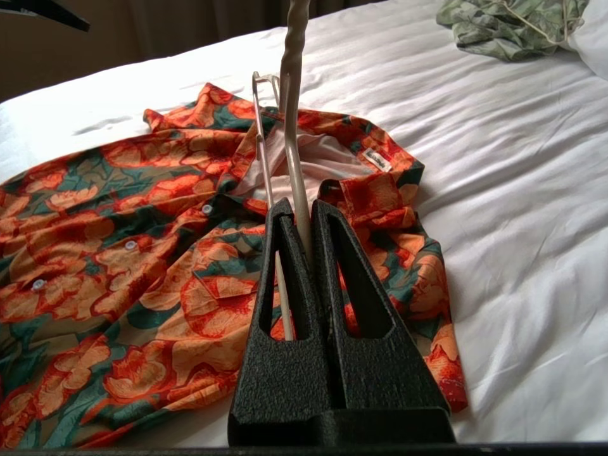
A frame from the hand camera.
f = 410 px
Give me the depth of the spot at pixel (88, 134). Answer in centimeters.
About 66.8 cm
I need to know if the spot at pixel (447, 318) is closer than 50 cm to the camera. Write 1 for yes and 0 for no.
1
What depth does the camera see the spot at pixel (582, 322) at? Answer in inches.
About 16.1 in
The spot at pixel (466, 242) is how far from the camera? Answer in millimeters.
About 482 mm
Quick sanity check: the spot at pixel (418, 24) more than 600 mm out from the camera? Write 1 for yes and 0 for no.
1
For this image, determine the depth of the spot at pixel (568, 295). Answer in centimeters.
About 43.0 cm
